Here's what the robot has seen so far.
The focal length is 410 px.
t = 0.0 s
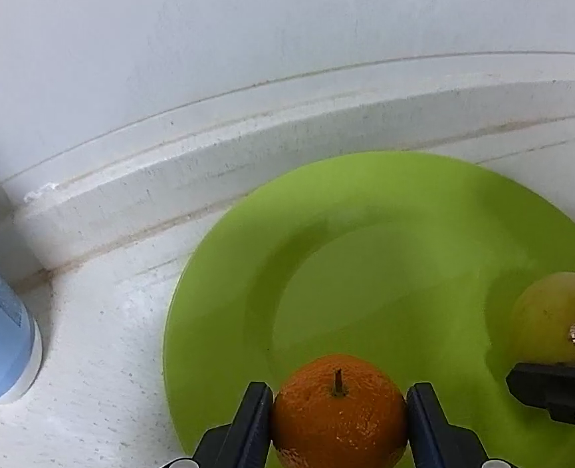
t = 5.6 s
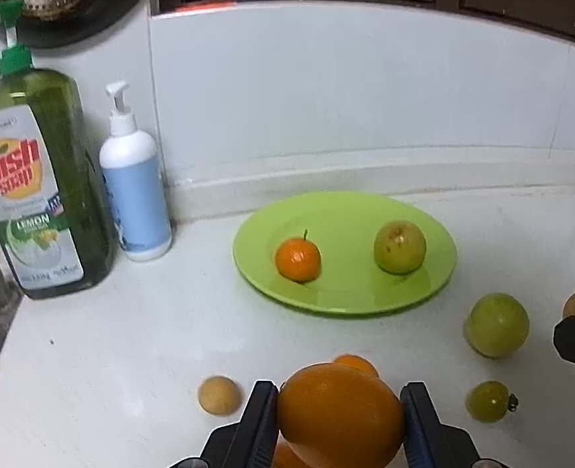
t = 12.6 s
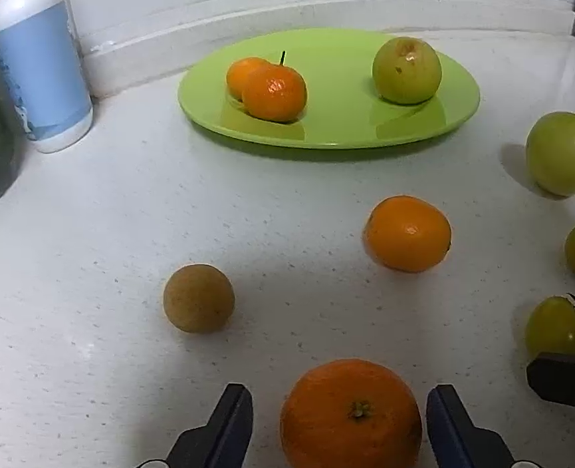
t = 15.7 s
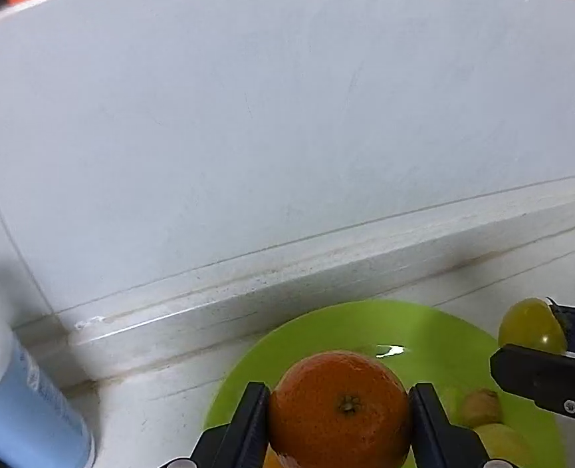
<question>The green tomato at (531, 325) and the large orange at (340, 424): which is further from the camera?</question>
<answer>the green tomato</answer>
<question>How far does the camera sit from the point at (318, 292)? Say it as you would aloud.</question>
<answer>twenty-nine centimetres</answer>
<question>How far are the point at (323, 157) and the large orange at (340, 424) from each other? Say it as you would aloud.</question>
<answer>eighteen centimetres</answer>
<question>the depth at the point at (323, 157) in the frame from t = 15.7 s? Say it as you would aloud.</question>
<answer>twenty-five centimetres</answer>
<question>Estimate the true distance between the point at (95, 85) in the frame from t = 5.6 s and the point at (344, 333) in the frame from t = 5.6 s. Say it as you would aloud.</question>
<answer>thirty-seven centimetres</answer>
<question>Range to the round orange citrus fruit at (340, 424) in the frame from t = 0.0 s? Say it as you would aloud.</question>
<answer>nine centimetres</answer>
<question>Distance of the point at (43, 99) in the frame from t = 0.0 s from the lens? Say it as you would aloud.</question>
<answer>seventeen centimetres</answer>
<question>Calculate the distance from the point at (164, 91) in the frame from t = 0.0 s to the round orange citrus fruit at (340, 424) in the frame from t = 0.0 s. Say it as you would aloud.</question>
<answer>eighteen centimetres</answer>
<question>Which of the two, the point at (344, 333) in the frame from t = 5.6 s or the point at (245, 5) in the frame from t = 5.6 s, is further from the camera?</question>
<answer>the point at (245, 5) in the frame from t = 5.6 s</answer>
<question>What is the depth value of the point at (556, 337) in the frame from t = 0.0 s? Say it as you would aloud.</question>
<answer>twelve centimetres</answer>
